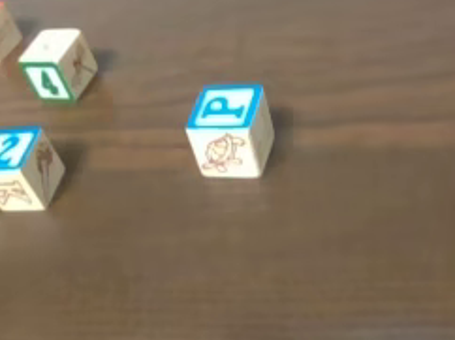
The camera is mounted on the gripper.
Find the depth of the block near (230,128). 262 mm.
What would you say the width of the cube near (57,62) is? 39 mm.
I'd like the distance from the camera to the cube near (57,62). 342 mm.
